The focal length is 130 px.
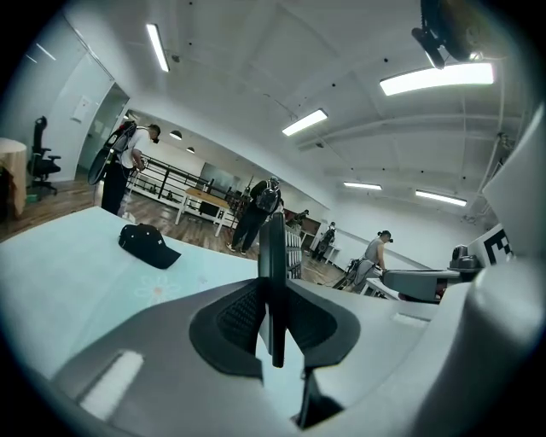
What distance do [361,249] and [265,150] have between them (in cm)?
486.8

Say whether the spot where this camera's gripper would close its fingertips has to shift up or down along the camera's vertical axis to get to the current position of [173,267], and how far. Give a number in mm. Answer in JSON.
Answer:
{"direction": "down", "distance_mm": 157}

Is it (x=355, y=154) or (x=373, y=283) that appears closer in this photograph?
(x=373, y=283)

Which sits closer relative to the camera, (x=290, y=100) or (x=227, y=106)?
(x=290, y=100)

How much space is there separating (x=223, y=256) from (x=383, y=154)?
394.0cm

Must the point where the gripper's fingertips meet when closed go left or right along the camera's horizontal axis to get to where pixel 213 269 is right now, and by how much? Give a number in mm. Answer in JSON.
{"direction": "left", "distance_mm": 299}

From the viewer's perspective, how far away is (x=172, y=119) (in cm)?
242.3

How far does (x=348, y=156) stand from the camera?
3.333m

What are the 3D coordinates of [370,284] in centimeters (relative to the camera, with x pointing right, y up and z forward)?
(152.1, -105.1, 158.7)

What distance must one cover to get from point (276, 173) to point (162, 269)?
4.142 metres

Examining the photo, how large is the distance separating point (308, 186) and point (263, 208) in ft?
10.188

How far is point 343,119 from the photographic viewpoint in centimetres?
229.2

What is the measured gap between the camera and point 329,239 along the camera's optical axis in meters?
4.681

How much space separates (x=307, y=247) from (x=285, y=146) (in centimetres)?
452.2

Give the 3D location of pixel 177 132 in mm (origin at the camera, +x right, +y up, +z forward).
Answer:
(-3506, 3102, 3601)

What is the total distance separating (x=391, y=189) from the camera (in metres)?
3.341

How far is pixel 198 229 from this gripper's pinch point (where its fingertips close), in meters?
3.021

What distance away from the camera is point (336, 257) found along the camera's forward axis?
492.9cm

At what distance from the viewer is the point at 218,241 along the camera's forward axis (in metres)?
2.574

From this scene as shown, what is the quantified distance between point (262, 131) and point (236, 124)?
80.4 centimetres

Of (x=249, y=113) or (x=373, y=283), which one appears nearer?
(x=373, y=283)

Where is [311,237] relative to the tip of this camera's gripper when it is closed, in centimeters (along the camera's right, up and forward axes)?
(188.1, -94.4, 592.4)

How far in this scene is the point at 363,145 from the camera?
2.615 metres

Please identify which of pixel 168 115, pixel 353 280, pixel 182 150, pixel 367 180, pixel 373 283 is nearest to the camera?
pixel 373 283

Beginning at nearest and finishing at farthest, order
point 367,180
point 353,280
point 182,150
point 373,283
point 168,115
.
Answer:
1. point 373,283
2. point 353,280
3. point 168,115
4. point 367,180
5. point 182,150

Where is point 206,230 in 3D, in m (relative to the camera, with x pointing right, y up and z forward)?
(-1.541, -0.301, 2.795)

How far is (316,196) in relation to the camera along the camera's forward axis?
5.075 metres
